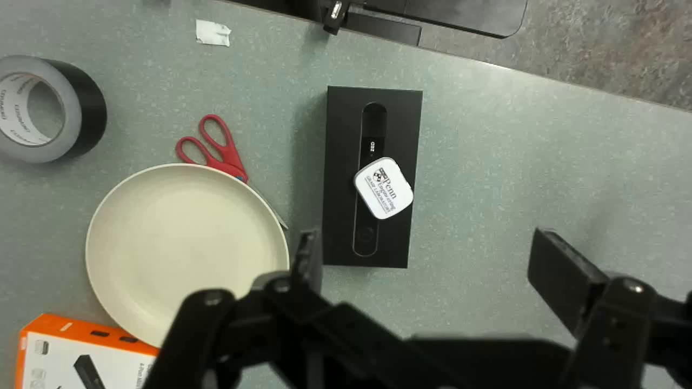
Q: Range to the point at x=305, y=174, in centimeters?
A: Roughly 51 centimeters
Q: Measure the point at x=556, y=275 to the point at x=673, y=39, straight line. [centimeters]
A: Roughly 160 centimeters
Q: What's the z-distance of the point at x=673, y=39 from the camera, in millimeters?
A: Roughly 1290 millimeters
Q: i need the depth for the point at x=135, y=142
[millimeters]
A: Roughly 496 millimeters
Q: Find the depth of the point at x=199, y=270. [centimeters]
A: Roughly 53 centimeters
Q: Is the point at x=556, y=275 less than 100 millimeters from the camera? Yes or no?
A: No
